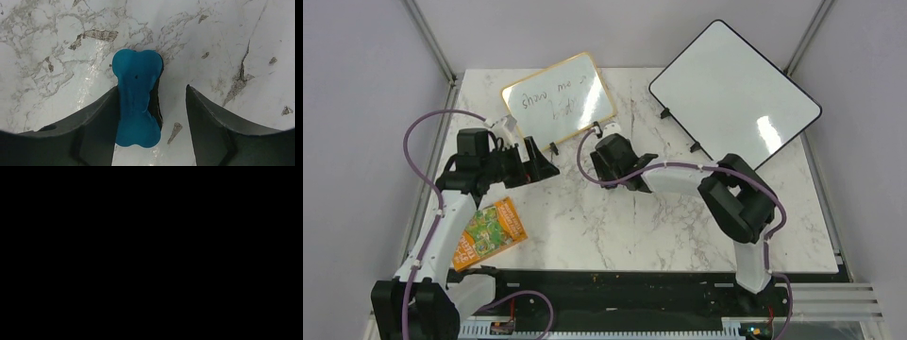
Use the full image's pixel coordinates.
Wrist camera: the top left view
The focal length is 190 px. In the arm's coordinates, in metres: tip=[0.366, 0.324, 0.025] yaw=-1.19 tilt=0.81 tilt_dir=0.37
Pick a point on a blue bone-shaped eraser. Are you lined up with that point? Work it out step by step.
Blue bone-shaped eraser: at (137, 98)
Going straight down, the gripper lands at: (153, 90)
Error right in the image ≈ -0.012 m
Error up in the image ≈ -0.004 m
Image right, in the arm's axes = (cos(yaw), sin(yaw)) = (cos(-1.19), sin(-1.19)) = (0.372, -0.928)
Image up, in the arm's axes = (-sin(yaw), cos(yaw)) = (0.928, 0.372)
Move = error right · image right + error up · image up = -0.012 · (0.372, -0.928) + (-0.004) · (0.928, 0.372) = (-0.008, 0.010) m
Goal = tip + move = (0.366, 0.324) + (-0.008, 0.010) = (0.358, 0.334) m
Length of the move = √((-0.008)² + 0.010²) = 0.013 m
Lined up (within 0.02 m)? 0.013 < 0.02, so yes
